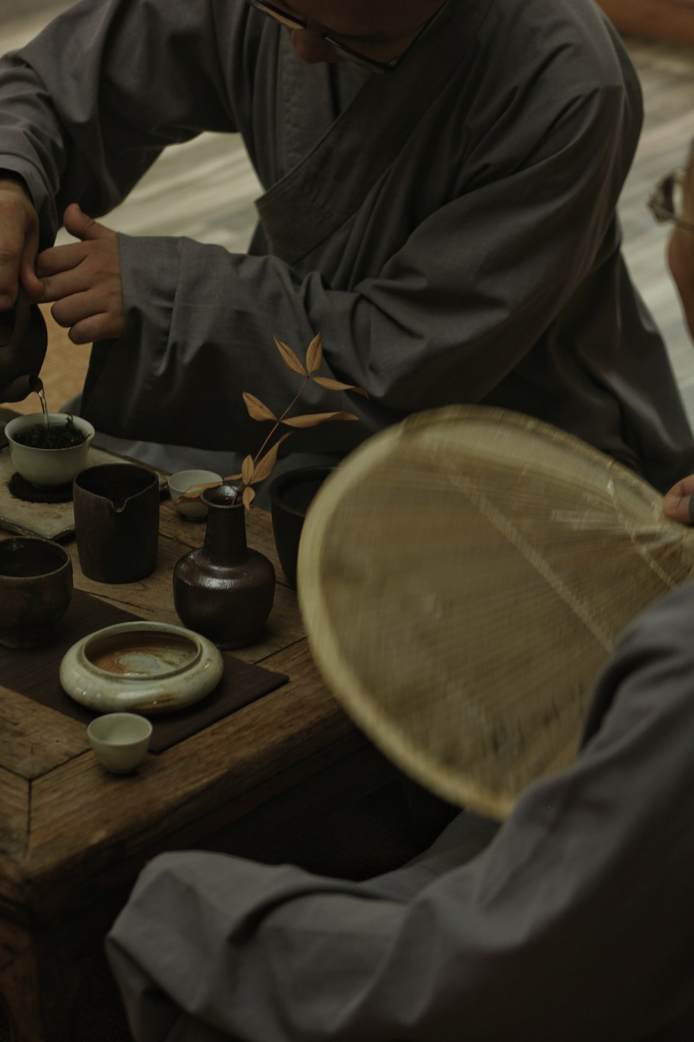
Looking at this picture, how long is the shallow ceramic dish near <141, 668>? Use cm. about 13.9 cm
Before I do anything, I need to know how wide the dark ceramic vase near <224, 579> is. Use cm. about 9.0 cm
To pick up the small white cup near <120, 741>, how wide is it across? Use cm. about 4.9 cm
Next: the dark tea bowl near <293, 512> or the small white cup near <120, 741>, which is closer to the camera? the small white cup
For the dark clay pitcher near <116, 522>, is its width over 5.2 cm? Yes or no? yes
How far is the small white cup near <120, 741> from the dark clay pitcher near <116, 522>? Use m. about 0.304 m
